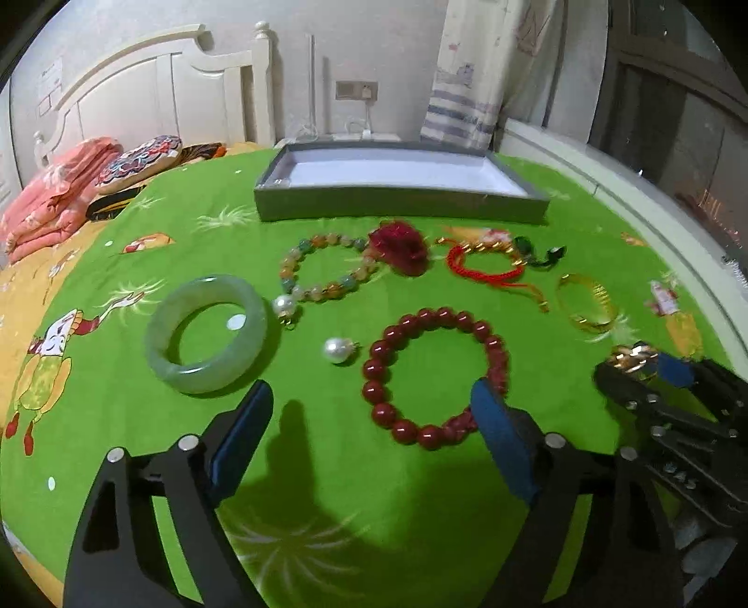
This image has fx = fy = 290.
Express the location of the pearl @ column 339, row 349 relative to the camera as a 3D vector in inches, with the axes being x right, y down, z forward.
[-0.7, 0.8, 5.6]
